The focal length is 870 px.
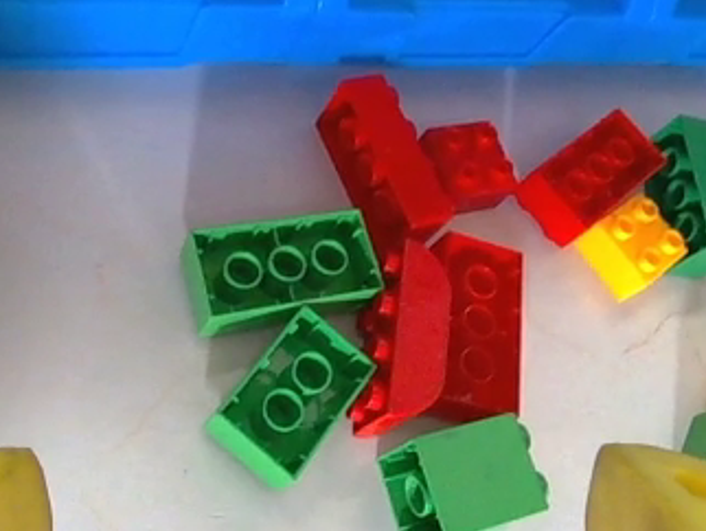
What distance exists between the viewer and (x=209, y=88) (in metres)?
0.335

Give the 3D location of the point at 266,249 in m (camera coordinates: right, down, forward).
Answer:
(-0.031, -0.006, 0.304)

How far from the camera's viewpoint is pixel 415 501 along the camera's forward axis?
28.8cm

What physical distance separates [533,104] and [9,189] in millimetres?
232

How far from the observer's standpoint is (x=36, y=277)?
28.3 cm

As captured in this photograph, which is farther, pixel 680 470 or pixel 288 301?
pixel 288 301

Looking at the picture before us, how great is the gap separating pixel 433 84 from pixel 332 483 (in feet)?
0.587

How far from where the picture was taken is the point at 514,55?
0.362m

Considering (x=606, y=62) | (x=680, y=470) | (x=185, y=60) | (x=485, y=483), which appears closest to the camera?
(x=680, y=470)

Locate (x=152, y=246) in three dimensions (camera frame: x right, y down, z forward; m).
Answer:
(-0.071, -0.007, 0.302)

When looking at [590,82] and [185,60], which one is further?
[590,82]

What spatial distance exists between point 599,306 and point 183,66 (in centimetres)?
19.5

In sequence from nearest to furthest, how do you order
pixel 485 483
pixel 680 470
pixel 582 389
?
pixel 680 470 < pixel 485 483 < pixel 582 389

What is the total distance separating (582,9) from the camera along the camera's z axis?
0.348 metres

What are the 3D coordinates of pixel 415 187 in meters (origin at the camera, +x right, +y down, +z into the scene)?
(0.022, -0.029, 0.314)

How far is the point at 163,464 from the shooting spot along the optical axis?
275 mm

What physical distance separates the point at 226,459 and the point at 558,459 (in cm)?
12.3

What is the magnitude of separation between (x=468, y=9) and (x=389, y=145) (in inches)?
2.49

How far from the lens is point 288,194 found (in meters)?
0.330

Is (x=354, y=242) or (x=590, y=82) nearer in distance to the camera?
(x=354, y=242)

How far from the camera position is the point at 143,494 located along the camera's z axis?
270mm

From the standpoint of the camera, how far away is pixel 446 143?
33.8 centimetres

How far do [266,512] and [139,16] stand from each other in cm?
16.6
